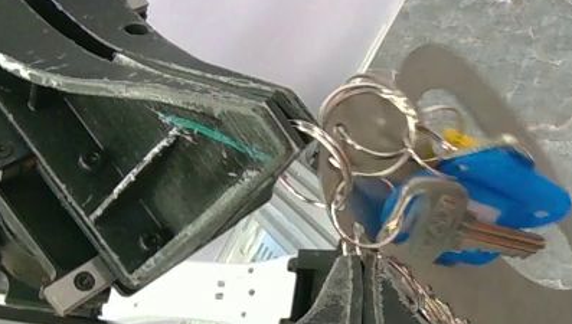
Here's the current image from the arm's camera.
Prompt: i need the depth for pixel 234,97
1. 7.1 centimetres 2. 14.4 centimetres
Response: 2. 14.4 centimetres

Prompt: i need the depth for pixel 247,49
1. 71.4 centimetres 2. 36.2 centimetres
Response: 1. 71.4 centimetres

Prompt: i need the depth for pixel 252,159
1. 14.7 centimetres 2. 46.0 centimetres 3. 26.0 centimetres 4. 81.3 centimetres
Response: 1. 14.7 centimetres

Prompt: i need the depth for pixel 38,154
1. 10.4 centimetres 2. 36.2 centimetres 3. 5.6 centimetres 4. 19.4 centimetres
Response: 4. 19.4 centimetres

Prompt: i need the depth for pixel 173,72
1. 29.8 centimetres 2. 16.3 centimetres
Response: 2. 16.3 centimetres

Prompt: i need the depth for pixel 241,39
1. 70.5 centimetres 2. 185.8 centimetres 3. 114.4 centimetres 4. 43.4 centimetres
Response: 1. 70.5 centimetres

